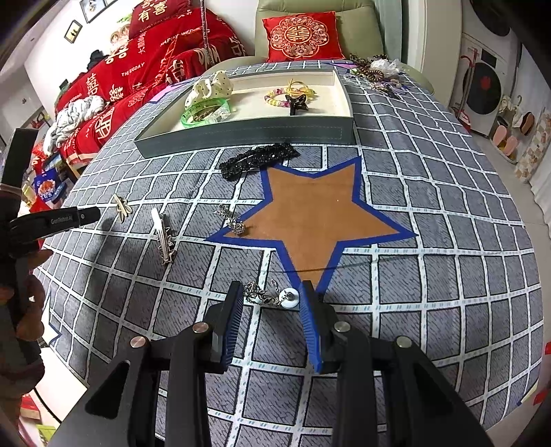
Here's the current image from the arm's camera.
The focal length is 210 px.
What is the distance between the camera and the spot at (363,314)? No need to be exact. Approximately 12 centimetres.
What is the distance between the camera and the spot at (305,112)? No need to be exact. Approximately 25 centimetres.
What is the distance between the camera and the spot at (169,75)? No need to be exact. Approximately 77 centimetres.
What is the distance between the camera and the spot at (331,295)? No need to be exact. Approximately 13 centimetres.
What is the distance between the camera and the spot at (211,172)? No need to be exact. Approximately 22 centimetres.
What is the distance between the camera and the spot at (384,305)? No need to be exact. Approximately 12 centimetres.
